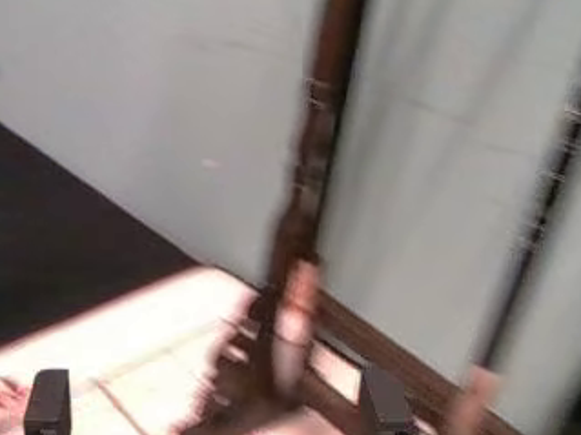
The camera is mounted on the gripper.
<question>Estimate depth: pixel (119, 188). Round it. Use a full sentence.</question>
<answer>Pixel (119, 188) has a depth from the camera of 61 centimeters.</answer>
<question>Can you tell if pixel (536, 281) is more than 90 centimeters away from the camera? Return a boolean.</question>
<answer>false</answer>
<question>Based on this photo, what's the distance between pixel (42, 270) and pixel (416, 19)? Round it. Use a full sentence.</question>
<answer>The vector from pixel (42, 270) to pixel (416, 19) has a length of 31 centimeters.</answer>
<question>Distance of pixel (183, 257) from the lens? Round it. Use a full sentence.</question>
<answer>The z-distance from the camera to pixel (183, 257) is 54 centimeters.</answer>
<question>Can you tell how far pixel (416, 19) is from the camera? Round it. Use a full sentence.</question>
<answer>In this image, the depth of pixel (416, 19) is roughly 39 centimeters.</answer>
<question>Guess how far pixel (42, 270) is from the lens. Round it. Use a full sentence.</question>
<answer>The distance from the camera to pixel (42, 270) is 50 centimeters.</answer>
